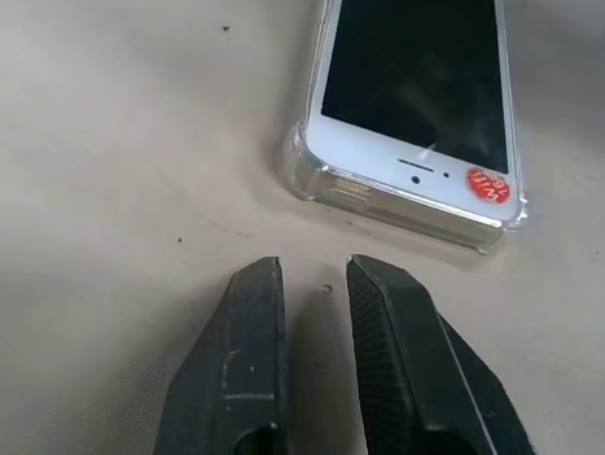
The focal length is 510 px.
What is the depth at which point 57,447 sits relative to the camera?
82 mm

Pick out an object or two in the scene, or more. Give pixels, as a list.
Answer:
- clear plastic phone case (298,157)

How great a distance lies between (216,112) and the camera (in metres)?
0.125

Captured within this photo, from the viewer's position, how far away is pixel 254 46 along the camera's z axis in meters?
0.141

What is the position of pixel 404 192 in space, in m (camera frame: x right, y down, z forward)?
(0.022, -0.008, 0.115)

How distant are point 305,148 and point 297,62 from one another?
42 millimetres

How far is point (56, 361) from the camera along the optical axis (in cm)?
9.2

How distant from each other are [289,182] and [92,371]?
0.058m

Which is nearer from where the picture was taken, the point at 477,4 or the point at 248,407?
the point at 248,407

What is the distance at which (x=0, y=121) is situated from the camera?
0.370 ft

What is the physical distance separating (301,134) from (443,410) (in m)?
0.071

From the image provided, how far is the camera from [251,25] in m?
0.144

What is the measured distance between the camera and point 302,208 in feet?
0.386

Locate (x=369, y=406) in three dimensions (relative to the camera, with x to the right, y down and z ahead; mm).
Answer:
(11, 29, 82)

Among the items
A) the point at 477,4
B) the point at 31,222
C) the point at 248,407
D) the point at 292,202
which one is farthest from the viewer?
the point at 477,4

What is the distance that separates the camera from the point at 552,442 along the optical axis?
0.119m

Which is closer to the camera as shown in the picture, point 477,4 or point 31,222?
point 31,222

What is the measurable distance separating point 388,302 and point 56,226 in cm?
6.3
